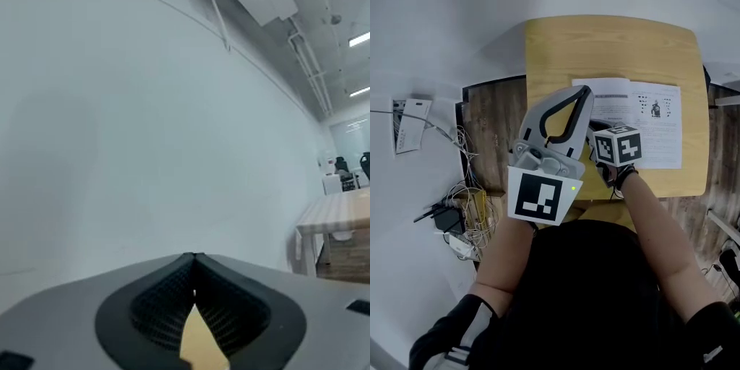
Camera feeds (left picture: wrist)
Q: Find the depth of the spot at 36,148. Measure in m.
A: 0.317
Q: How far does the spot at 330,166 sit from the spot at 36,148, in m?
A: 3.539
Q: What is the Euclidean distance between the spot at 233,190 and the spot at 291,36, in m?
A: 2.535
